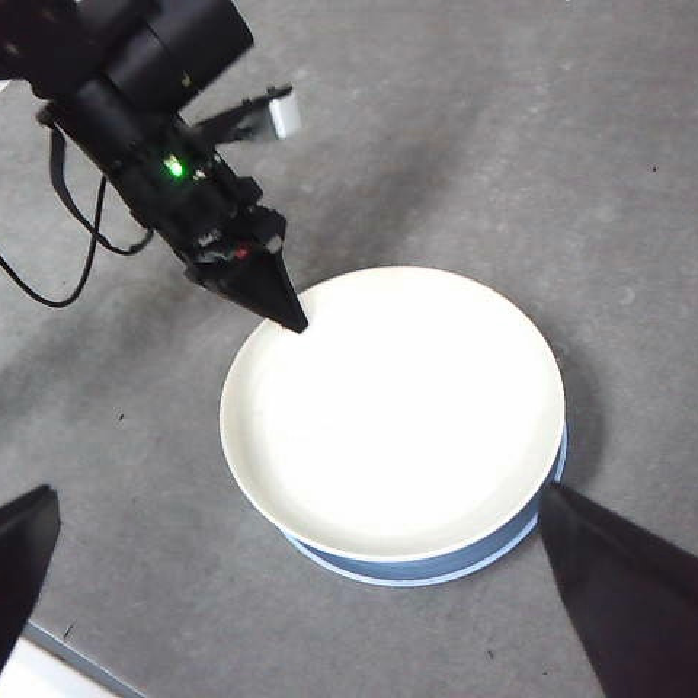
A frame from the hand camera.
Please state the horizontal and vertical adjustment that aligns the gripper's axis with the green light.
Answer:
0.070 metres left and 0.035 metres up
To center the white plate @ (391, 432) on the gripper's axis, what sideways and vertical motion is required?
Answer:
0.059 metres right and 0.128 metres down
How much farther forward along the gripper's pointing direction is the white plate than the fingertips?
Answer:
roughly 0.262 metres
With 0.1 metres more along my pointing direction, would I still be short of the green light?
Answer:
yes
